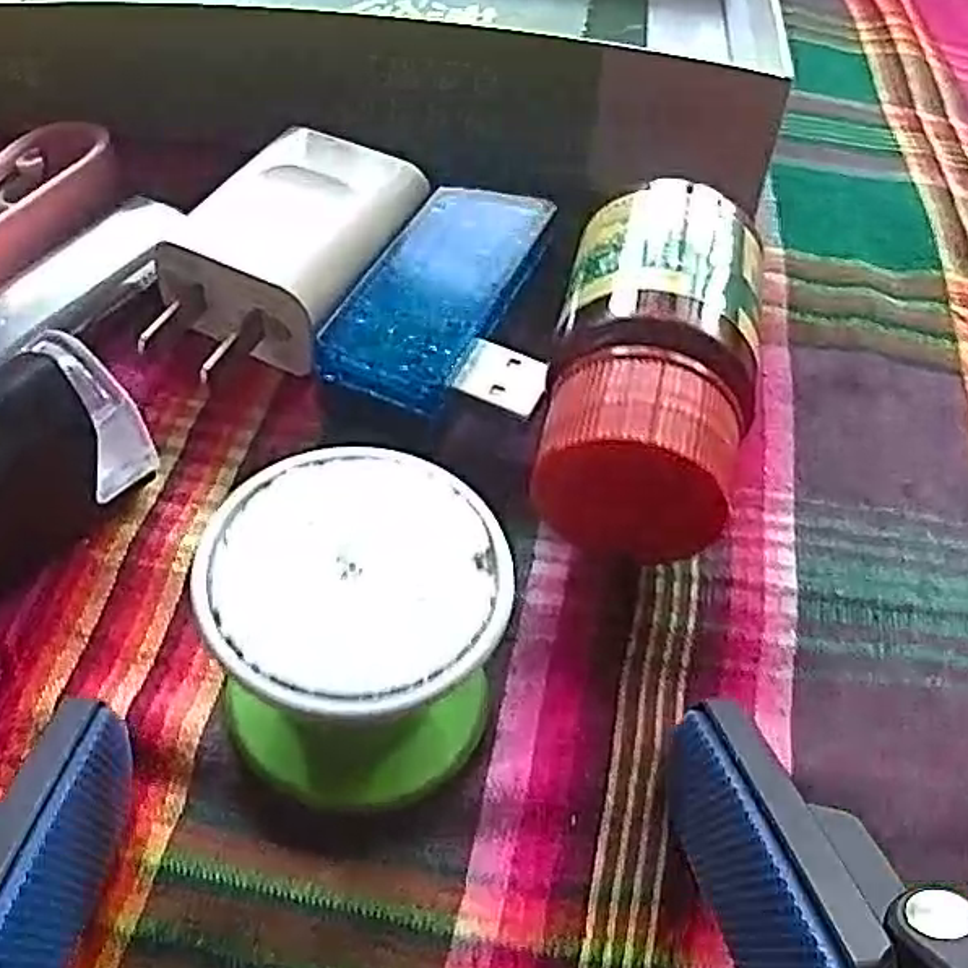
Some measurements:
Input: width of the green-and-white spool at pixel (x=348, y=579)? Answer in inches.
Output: roughly 1.2 inches
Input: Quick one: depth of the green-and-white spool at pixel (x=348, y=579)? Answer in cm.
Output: roughly 10.3 centimetres
